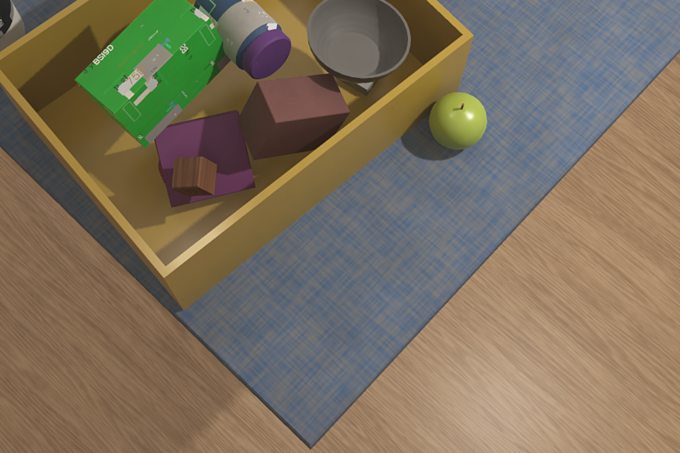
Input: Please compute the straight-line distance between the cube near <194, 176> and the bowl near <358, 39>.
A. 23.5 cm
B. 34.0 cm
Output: A.
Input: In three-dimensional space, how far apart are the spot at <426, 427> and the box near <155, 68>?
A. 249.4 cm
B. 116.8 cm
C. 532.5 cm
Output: B.
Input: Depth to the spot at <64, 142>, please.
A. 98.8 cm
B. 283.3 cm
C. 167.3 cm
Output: A.
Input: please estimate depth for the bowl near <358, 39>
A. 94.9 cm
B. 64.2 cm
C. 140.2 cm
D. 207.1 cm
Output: A.
